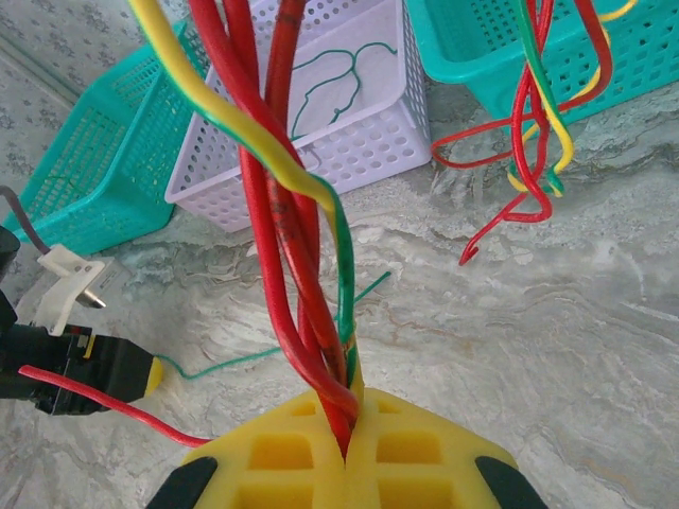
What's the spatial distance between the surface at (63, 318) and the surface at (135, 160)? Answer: 23 cm
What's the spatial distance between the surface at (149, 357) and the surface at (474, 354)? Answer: 28 cm
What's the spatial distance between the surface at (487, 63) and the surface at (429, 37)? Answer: 6 cm
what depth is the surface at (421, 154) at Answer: 34 cm
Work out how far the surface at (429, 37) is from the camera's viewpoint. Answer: 26 cm
